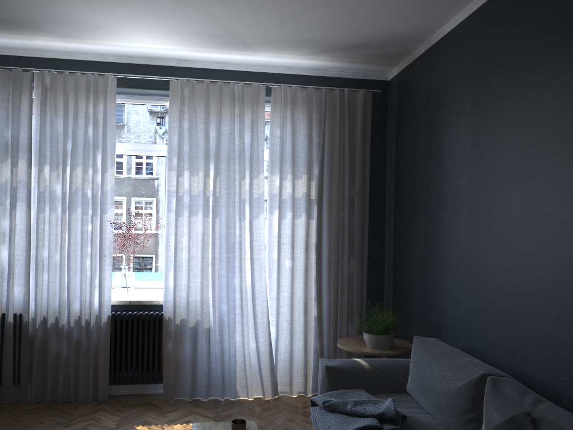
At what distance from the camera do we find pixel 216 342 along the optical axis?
430 centimetres

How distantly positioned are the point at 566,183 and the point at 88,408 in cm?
379

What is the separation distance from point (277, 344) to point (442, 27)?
2.89 meters

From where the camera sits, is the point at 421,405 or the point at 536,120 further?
the point at 421,405

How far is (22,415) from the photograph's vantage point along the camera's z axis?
3.88 meters

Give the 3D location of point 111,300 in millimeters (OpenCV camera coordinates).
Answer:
(-1506, 669, 4258)

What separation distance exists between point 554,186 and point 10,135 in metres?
4.06

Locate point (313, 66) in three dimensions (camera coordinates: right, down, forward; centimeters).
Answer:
(25, -145, 460)

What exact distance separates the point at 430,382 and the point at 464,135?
162 cm

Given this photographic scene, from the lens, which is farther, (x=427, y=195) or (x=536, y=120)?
(x=427, y=195)

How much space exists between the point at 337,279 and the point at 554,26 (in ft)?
8.70

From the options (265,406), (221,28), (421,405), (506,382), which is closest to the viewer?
(506,382)

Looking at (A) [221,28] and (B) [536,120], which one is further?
(A) [221,28]

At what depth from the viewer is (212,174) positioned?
14.3 feet

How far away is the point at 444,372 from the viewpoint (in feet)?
9.18

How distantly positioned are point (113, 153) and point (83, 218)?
0.61 meters

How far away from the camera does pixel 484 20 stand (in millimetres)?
3120

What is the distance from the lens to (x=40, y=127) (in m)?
4.11

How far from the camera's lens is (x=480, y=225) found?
3115 millimetres

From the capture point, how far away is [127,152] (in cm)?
461

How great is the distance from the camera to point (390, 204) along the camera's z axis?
468cm

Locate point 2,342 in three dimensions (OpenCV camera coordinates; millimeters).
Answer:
(-2361, 992, 4125)

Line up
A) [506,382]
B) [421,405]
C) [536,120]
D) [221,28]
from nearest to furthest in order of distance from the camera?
1. [506,382]
2. [536,120]
3. [421,405]
4. [221,28]
